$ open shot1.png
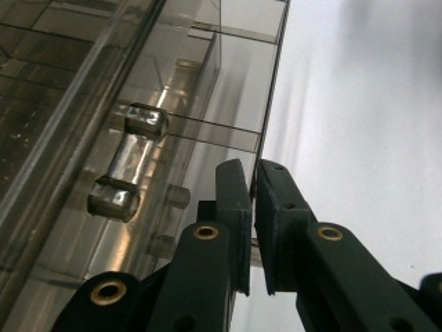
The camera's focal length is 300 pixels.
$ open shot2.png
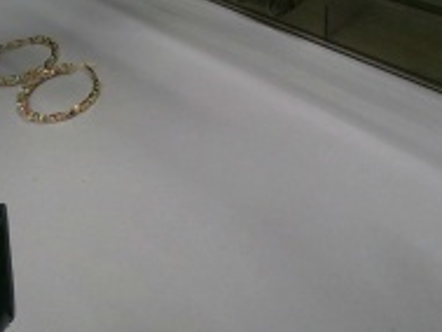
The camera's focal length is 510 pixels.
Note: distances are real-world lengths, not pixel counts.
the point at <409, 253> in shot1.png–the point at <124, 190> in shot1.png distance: 6 inches
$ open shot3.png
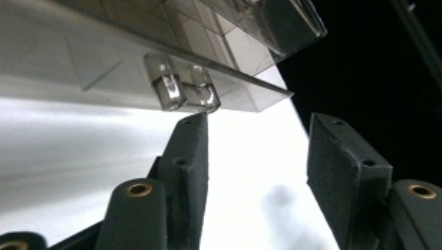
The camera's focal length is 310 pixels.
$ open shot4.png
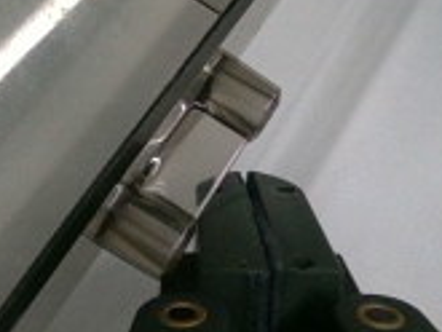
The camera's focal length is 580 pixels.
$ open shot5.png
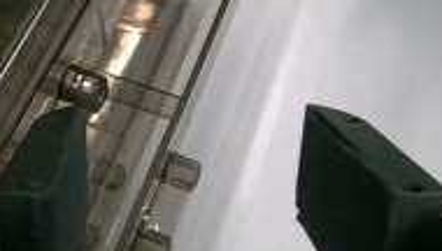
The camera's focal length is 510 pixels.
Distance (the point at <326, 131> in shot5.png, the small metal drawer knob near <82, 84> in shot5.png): 2 inches
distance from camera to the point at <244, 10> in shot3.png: 5 inches
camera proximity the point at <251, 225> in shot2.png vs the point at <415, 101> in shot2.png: The point at <251, 225> in shot2.png
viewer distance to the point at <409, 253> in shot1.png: 6 inches
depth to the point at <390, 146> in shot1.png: 7 inches
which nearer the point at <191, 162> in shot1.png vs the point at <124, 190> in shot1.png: The point at <124, 190> in shot1.png
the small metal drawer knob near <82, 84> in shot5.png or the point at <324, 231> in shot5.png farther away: The small metal drawer knob near <82, 84> in shot5.png
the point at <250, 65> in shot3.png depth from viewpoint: 8 inches
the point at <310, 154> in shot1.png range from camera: 7 inches
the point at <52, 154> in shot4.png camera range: 5 inches
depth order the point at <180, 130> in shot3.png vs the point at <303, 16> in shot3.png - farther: The point at <303, 16> in shot3.png
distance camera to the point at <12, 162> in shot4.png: 5 inches
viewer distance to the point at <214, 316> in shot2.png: 6 inches
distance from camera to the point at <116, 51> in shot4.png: 6 inches
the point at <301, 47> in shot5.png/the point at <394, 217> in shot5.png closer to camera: The point at <394, 217> in shot5.png
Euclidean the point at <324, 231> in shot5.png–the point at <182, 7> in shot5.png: 7 inches
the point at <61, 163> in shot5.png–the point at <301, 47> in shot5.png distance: 7 inches
